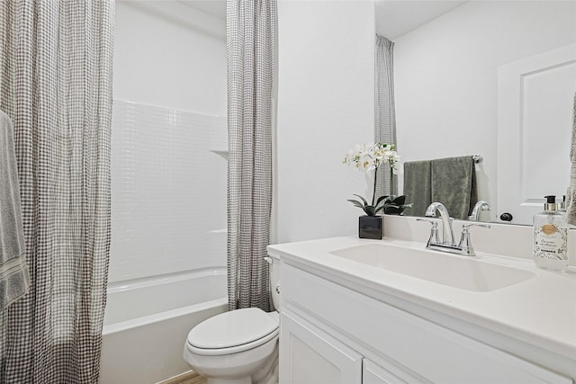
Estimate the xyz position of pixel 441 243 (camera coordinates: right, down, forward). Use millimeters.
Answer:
(536, 179, 967)

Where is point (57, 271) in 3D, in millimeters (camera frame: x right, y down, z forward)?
(-1010, 346, 1211)

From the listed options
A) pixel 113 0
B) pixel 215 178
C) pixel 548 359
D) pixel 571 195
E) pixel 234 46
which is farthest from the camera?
pixel 215 178

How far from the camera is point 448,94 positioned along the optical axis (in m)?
1.02

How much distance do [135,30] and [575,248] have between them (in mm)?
2692

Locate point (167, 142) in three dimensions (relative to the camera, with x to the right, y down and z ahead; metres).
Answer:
(-0.96, -0.39, 2.20)

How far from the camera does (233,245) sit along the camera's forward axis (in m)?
1.66

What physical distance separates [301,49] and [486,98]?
1.07 meters

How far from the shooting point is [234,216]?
65.3 inches

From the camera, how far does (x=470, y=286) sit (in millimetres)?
813

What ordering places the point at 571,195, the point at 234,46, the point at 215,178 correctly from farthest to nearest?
the point at 215,178, the point at 234,46, the point at 571,195

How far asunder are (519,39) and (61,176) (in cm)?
180

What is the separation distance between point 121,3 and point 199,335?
7.56ft

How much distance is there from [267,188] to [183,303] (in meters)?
1.20

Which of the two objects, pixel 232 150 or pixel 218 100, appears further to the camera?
pixel 218 100

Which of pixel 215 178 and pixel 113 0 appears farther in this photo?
pixel 215 178

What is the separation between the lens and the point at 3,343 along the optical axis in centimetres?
107

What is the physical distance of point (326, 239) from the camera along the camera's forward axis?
46.4 inches

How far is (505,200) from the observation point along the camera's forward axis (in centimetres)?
87

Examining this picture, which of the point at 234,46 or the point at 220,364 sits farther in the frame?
the point at 234,46

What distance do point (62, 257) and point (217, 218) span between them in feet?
4.18

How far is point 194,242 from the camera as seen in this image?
2.31 meters

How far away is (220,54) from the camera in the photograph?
97.8 inches
